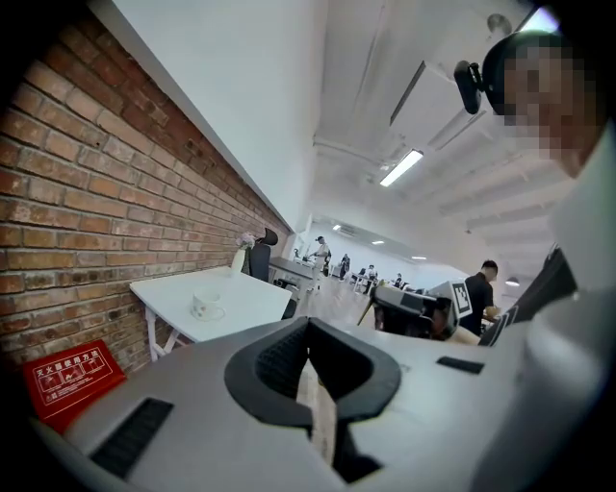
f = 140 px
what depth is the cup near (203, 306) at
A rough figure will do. 0.4 metres.
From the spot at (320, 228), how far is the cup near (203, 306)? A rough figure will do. 4.7 metres.
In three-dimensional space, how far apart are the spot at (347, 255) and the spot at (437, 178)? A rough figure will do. 3.5 metres.
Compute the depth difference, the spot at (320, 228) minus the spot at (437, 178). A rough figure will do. 2.7 metres.
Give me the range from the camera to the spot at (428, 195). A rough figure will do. 3.0 metres.
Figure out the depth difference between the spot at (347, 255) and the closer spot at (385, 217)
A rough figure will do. 1.4 metres.
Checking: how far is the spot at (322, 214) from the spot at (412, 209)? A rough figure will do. 2.6 metres.
